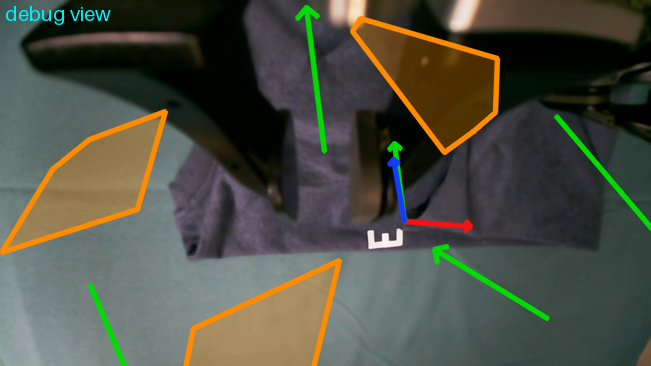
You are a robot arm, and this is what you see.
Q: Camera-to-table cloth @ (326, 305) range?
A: 0.294 meters.
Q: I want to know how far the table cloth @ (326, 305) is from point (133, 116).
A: 0.247 meters.
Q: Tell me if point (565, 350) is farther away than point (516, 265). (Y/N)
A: Y.
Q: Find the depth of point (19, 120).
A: 0.191 meters.
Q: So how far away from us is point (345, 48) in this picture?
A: 0.206 meters.
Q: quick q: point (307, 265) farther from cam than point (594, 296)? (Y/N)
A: N.
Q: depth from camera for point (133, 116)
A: 0.206 meters.
